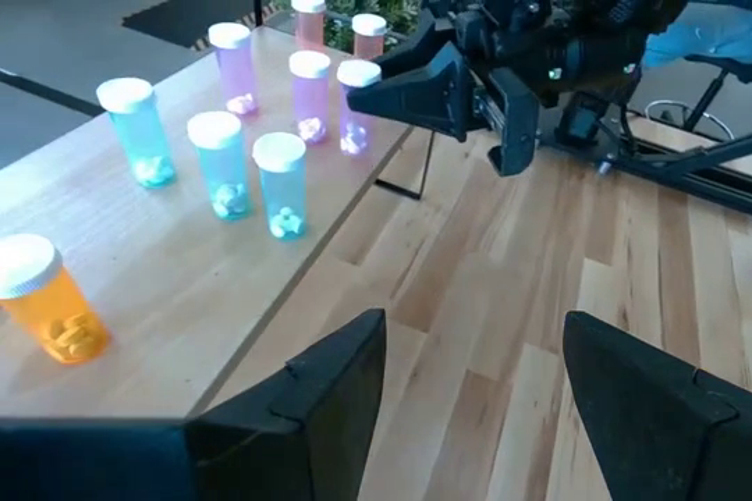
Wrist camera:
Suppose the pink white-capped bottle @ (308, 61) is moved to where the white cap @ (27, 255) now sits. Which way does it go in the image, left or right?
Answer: Left.
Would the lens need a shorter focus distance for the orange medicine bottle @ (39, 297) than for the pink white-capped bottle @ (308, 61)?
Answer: Yes.
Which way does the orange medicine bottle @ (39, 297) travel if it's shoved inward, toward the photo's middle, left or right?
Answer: Right.
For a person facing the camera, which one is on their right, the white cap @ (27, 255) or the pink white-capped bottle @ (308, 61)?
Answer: The white cap.
